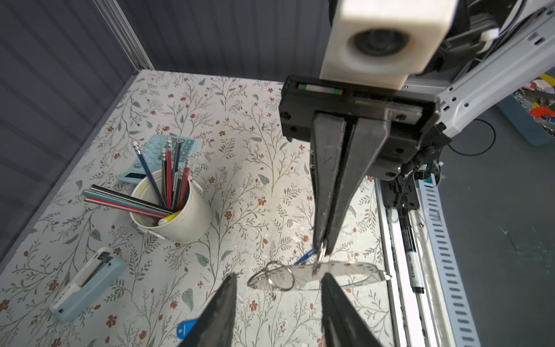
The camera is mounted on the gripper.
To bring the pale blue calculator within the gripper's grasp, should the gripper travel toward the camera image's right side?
no
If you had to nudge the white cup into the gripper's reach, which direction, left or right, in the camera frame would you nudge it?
right
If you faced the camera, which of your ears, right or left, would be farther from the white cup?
left
